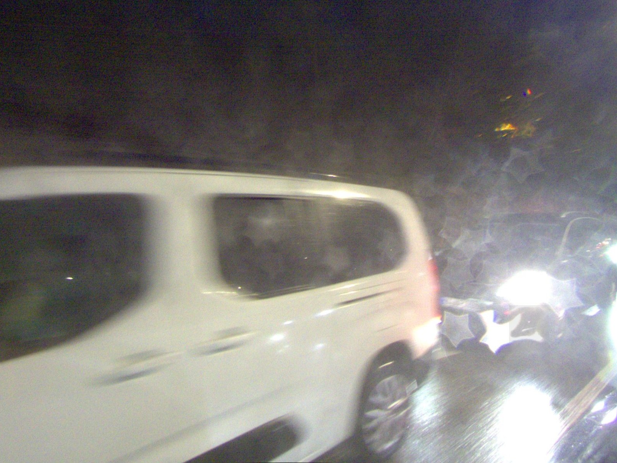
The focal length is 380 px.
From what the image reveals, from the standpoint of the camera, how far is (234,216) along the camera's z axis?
1.82 meters

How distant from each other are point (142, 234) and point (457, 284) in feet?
15.6

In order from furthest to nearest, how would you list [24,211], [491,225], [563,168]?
[563,168]
[491,225]
[24,211]

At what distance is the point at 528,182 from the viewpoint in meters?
24.6

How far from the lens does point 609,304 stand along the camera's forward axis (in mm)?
7014

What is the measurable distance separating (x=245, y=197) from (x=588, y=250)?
540 centimetres

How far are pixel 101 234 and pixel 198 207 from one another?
43 cm

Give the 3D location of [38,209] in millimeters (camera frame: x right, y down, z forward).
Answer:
(-772, -60, 1055)

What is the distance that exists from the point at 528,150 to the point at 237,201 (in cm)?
2843

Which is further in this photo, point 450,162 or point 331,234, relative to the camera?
point 450,162

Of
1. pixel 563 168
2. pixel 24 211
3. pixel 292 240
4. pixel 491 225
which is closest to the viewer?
pixel 24 211

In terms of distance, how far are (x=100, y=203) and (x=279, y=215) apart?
2.89 ft

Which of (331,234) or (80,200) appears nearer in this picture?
(80,200)

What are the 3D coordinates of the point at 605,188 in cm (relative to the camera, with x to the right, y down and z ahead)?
(2567, -357, 3457)

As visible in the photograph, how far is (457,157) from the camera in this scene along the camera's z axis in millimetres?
23161

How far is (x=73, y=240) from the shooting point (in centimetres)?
132

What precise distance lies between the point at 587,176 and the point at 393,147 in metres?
22.2

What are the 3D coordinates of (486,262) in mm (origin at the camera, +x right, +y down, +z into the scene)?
(2331, 396, 5174)

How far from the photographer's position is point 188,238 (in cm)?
165

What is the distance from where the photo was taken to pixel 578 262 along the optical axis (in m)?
5.43

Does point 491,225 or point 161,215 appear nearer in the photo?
point 161,215

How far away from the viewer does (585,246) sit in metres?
6.32

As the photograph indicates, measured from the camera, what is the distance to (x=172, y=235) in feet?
5.08
